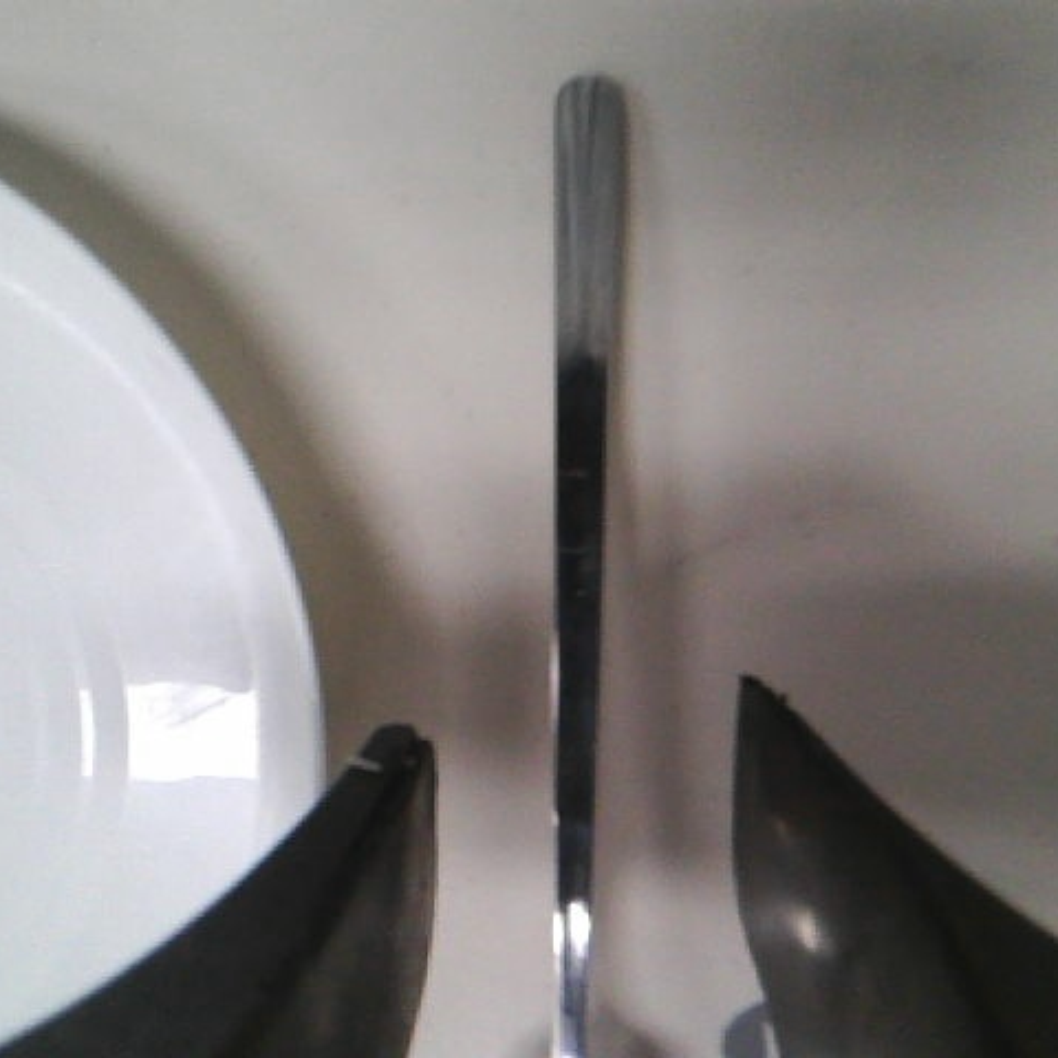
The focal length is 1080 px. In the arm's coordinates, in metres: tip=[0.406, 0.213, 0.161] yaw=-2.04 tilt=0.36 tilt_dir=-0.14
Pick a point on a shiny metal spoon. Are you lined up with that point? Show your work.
Shiny metal spoon: pixel (589, 115)
Spot straight below the gripper: (633, 714)
Gap right in the picture ≈ -0.003 m
Gap up in the picture ≈ 0.086 m
Picture right, in the arm's axes = (cos(yaw), sin(yaw)) = (cos(-2.04), sin(-2.04)) = (-0.452, -0.892)
Picture up, in the arm's axes = (-sin(yaw), cos(yaw)) = (0.892, -0.452)
Move = gap right × picture right + gap up × picture up = -0.003 × (-0.452, -0.892) + 0.086 × (0.892, -0.452) = (0.078, -0.036) m
Target = tip + move = (0.406, 0.213) + (0.078, -0.036) = (0.484, 0.177) m
Length of the move = √(0.078² + (-0.036)²) = 0.086 m
Lined up (within 0.02 m)? 0.086 ≥ 0.02, so no
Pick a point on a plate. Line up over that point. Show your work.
Plate: pixel (100, 726)
Spot straight below the gripper: (633, 714)
Gap right in the picture ≈ -0.079 m
Gap up in the picture ≈ 0.000 m
Picture right, in the arm's axes = (cos(yaw), sin(yaw)) = (cos(-2.04), sin(-2.04)) = (-0.452, -0.892)
Picture up, in the arm's axes = (-sin(yaw), cos(yaw)) = (0.892, -0.452)
Move = gap right × picture right + gap up × picture up = -0.079 × (-0.452, -0.892) + 0.000 × (0.892, -0.452) = (0.036, 0.070) m
Target = tip + move = (0.406, 0.213) + (0.036, 0.070) = (0.442, 0.283) m
Length of the move = √(0.036² + 0.070²) = 0.079 m
Lined up before the move (within 0.02 m)? 0.079 ≥ 0.02, so no
